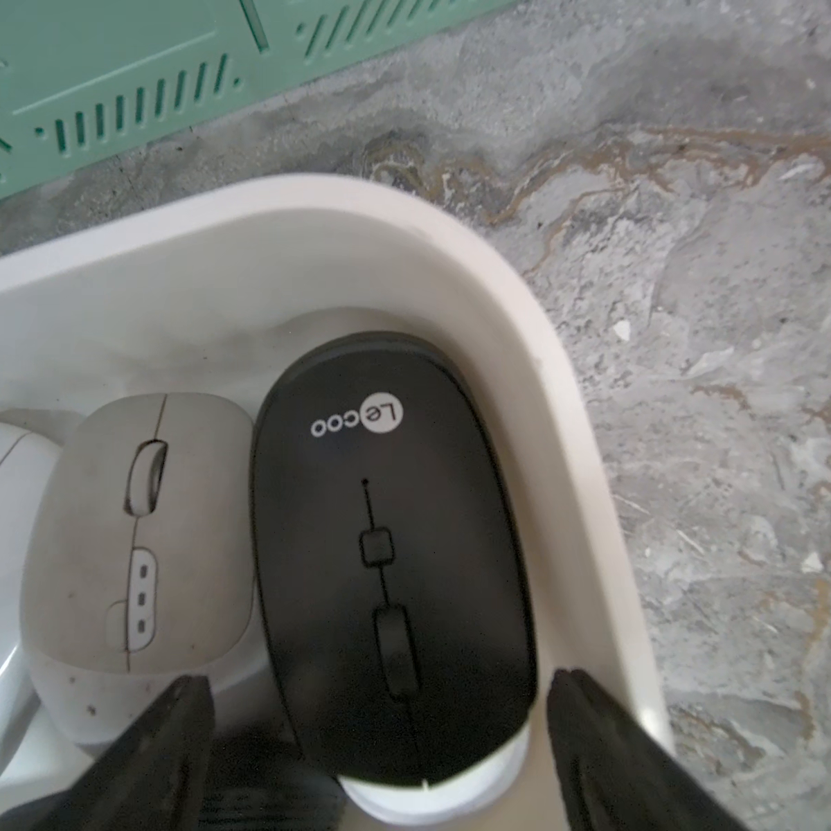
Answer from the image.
Q: What gripper opening do I need for the black mouse at pixel (394, 593)?
A: 5.5 cm
